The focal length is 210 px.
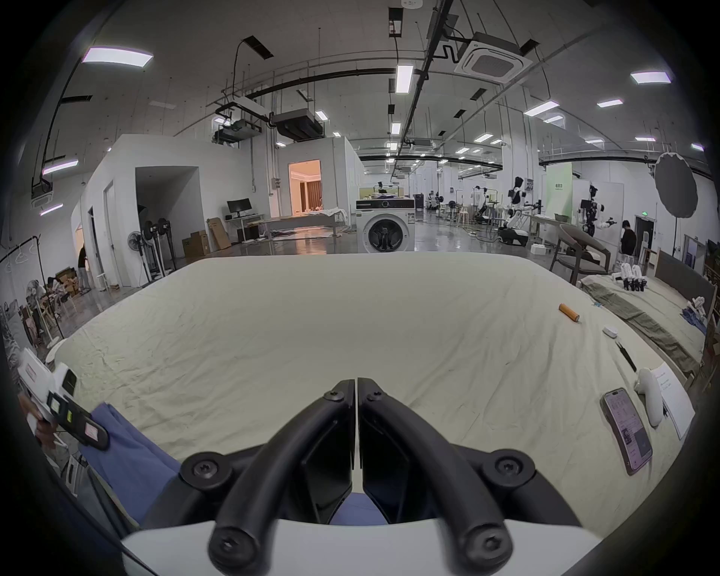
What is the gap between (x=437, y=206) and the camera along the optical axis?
695.7 cm

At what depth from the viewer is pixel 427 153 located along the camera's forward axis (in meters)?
6.94

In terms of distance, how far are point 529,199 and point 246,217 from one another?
872.3 centimetres

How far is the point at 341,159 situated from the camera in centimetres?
609.2

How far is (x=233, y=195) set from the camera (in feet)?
17.45

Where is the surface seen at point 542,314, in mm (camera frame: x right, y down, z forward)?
(475, 68, 421)

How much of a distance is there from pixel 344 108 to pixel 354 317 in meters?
9.45

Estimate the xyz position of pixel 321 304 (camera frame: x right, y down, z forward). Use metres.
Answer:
(-0.103, 0.042, 0.555)

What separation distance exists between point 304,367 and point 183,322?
1.417 ft

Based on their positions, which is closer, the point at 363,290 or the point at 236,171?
the point at 363,290

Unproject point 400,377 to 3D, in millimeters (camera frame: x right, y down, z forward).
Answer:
(63, 139, 312)

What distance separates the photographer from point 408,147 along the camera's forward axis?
6.81 meters

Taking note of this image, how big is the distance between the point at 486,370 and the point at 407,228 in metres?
1.92

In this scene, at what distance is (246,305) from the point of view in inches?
22.09

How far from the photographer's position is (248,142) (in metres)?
5.21

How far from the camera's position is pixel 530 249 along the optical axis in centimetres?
366.9

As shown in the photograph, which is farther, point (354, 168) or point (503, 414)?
point (354, 168)

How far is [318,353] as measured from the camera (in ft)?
1.23

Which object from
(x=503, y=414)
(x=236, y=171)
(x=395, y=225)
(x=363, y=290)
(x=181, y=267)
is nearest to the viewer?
(x=503, y=414)

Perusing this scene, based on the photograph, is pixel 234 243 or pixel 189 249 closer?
pixel 189 249

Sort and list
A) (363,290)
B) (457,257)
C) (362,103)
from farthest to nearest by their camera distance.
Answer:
(362,103)
(457,257)
(363,290)

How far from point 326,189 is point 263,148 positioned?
99.52 inches

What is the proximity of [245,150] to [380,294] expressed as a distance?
7.53m
